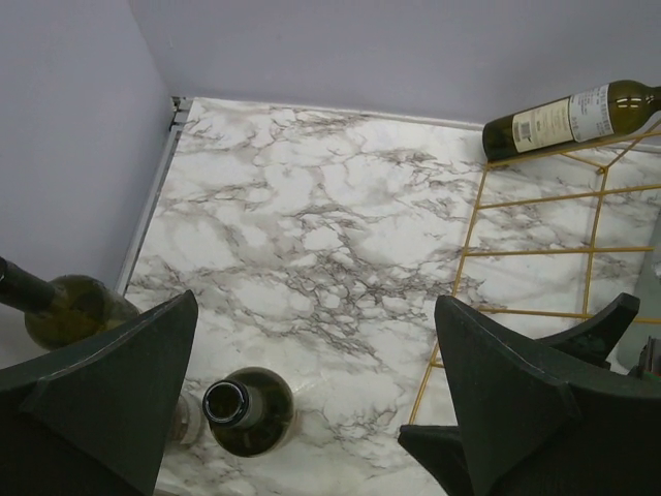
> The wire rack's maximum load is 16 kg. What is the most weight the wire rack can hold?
The wire rack can hold up to 16 kg.
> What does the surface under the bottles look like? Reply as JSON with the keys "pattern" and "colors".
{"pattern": "marbled", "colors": ["white", "grey"]}
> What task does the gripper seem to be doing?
Probably placing wine bottles on a rack.
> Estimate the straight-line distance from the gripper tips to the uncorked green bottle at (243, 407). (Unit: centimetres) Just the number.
13.5
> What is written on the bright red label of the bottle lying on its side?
Its label isn't red; it's whitish.
